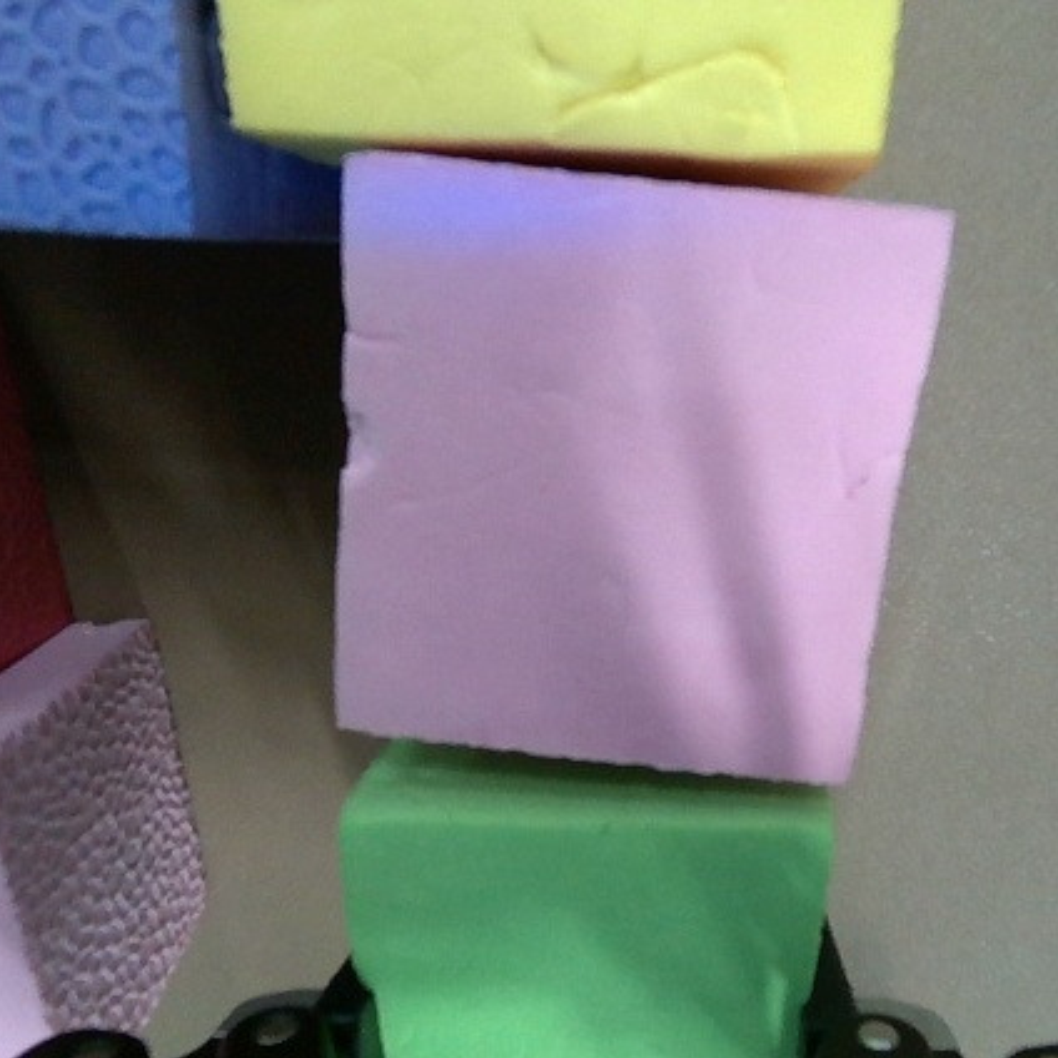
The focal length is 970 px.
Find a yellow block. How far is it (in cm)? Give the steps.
Pixel: (562, 68)
Edges: (228, 94), (889, 94)
Size in pixels = 889 - 228 = 661 px
Physical size ≈ 6.1 cm
Distance = focal length × physical size / size in pixels = 970 × 6.1 / 661 = 9.0 cm
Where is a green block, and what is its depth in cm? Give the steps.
Pixel: (587, 986)
Edges: (353, 959), (802, 1008)
Size in pixels = √((802 - 353)² + (1008 - 959)²) = 452 px
Physical size ≈ 5.6 cm
Distance = focal length × physical size / size in pixels = 970 × 5.6 / 452 = 12.0 cm
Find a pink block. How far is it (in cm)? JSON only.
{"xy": [622, 487], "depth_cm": 10.0}
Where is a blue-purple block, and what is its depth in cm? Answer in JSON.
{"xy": [26, 113], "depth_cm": 9.0}
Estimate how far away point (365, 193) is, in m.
0.092
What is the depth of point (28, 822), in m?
0.129
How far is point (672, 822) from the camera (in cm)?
11.0
